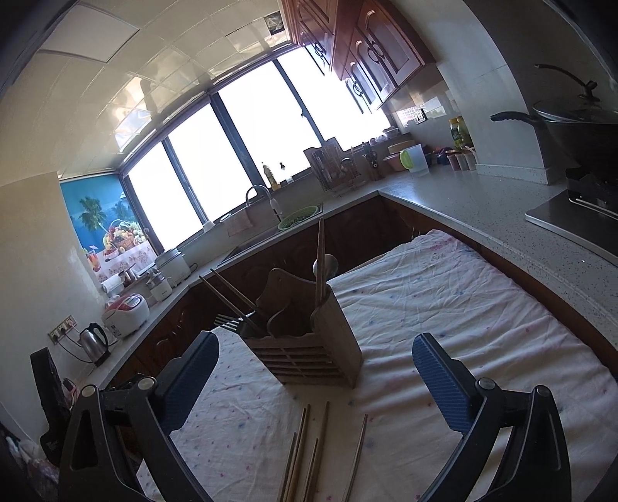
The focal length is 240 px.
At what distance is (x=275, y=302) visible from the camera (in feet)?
1.19

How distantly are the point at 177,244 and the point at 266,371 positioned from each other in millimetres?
2259

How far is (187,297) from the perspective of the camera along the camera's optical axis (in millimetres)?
1486

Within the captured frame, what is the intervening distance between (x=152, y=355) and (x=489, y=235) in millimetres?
1468

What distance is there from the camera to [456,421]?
58 mm

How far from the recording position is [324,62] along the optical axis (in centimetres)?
122.2

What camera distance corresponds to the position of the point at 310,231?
1374 mm

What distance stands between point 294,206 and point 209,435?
169.4 centimetres

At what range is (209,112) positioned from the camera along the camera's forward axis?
173.0cm

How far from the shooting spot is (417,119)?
4.353ft

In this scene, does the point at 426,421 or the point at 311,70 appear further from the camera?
the point at 311,70

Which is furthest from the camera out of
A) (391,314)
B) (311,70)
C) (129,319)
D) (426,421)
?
(311,70)

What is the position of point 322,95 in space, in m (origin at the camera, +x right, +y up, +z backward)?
(0.073, 1.469, -1.676)

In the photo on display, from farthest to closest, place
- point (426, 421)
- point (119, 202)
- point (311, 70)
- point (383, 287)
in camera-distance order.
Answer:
1. point (119, 202)
2. point (311, 70)
3. point (383, 287)
4. point (426, 421)

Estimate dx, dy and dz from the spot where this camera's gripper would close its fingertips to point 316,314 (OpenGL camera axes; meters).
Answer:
(0.002, -0.021, -0.146)

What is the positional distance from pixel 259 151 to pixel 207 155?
0.52m

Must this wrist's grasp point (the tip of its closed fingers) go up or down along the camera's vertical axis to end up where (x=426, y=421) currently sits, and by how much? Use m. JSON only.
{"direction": "down", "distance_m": 0.141}

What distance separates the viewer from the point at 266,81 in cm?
162.7

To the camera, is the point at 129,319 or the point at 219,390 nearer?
the point at 219,390

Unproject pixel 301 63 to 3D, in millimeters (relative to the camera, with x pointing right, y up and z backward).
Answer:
(-118, 1793, -1553)

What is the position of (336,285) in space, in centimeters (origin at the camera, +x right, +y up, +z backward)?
(5.6, -5.1, -60.1)

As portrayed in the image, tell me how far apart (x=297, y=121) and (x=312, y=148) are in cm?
39.9

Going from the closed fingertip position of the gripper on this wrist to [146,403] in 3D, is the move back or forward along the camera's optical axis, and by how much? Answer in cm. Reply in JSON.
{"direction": "back", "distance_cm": 7.8}

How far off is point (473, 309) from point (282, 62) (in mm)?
2325

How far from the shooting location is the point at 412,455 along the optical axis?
6.94 inches

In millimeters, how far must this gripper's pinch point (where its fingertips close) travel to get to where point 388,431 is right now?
201

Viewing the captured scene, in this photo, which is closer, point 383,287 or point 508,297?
point 508,297
